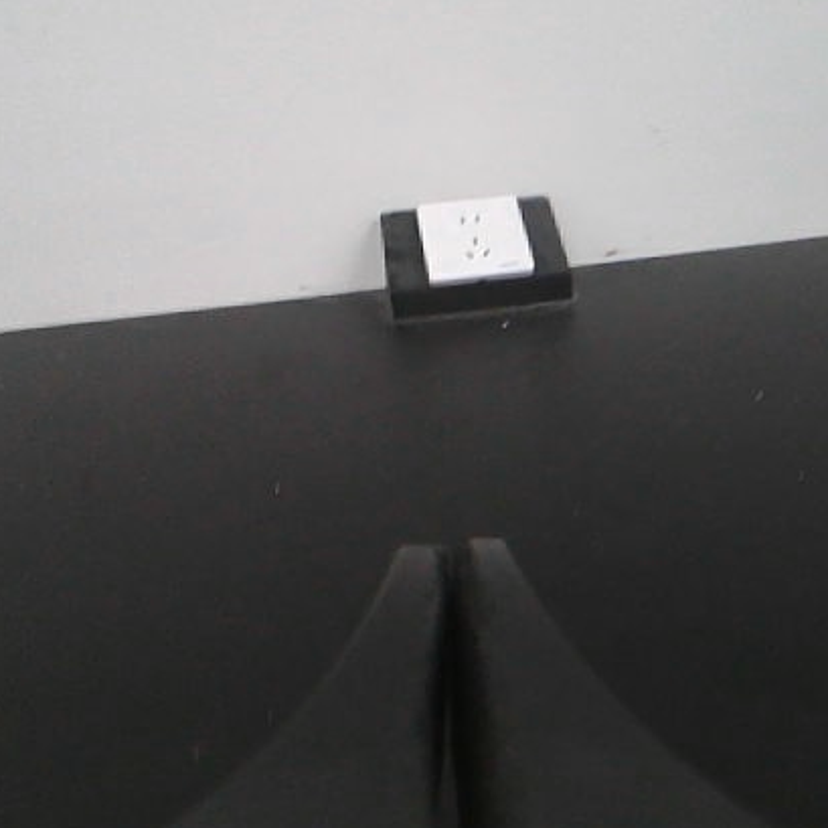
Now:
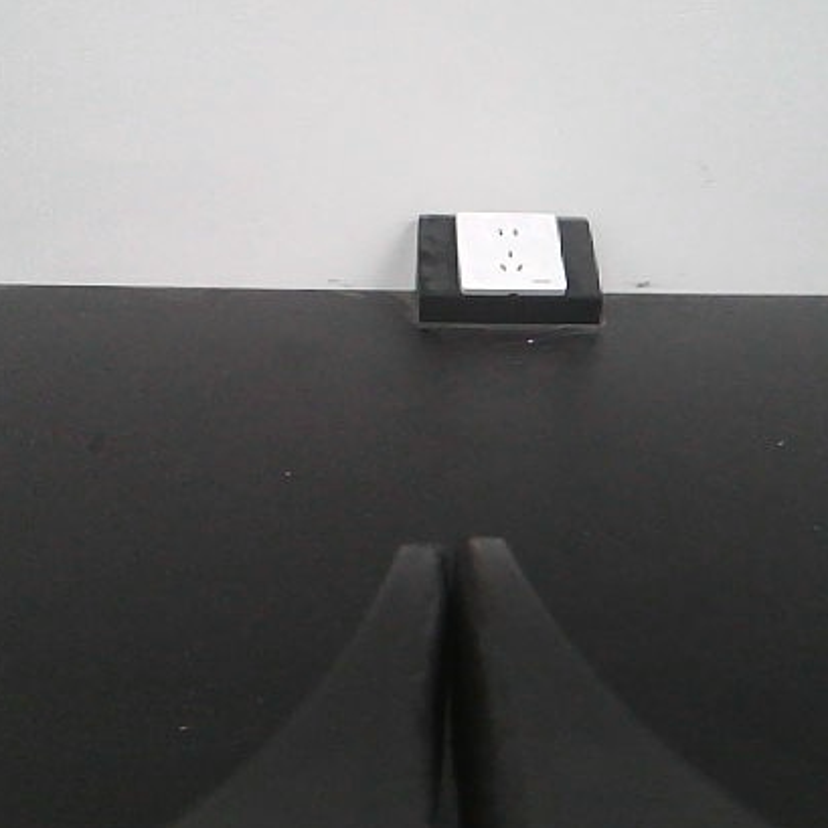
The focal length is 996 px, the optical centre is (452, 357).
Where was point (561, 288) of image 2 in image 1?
[529, 268]
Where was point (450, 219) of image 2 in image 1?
[411, 213]
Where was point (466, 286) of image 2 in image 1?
[435, 278]
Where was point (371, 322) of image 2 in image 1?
[346, 326]
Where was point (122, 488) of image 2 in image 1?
[113, 524]
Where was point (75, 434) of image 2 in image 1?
[62, 475]
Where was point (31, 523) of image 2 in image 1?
[26, 569]
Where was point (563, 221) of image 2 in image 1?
[524, 202]
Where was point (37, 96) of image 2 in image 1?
out of view
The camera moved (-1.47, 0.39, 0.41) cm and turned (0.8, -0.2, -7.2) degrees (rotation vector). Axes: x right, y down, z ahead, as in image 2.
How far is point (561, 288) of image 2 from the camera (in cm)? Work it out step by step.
In image 1: (529, 268)
Lens distortion: small
Corrected for the turn = (529, 268) rotated by (-0.8, 0.2, 7.2) degrees = (542, 292)
Shift in x = 542 - 561 = -19 px
Pixels from centre = 542 - 452 = 90 px
Depth = (focal length * move right - pixels from centre * move ahead) / shift = (996 * (-1.47) - 90 * 0.41) / (-19) = (-1464.12 - 36.9) / (-19) = -1501.02 / (-19) = 79.0 cm
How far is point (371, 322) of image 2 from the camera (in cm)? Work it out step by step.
In image 1: (346, 326)
Lens distortion: small
Corrected for the turn = (346, 326) rotated by (-0.8, 0.2, 7.2) degrees = (353, 327)
Shift in x = 353 - 371 = -18 px
Pixels from centre = 353 - 452 = -99 px
Depth = (focal length * move right - pixels from centre * move ahead) / shift = (996 * (-1.47) - (-99) * 0.41) / (-18) = (-1464.12 - (-40.59)) / (-18) = -1423.53 / (-18) = 79.1 cm
